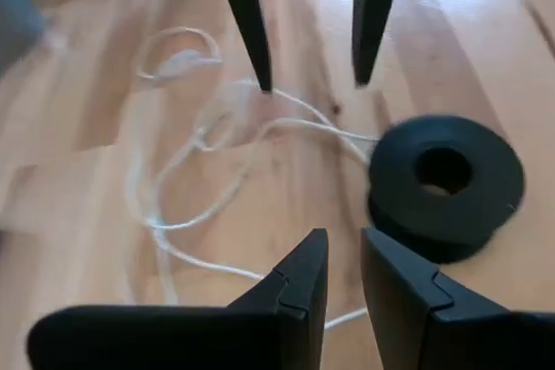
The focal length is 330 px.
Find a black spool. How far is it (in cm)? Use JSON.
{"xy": [446, 168], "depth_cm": 16.5}
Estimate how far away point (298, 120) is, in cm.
24.0
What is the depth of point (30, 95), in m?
0.32
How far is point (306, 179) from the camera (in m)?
0.22
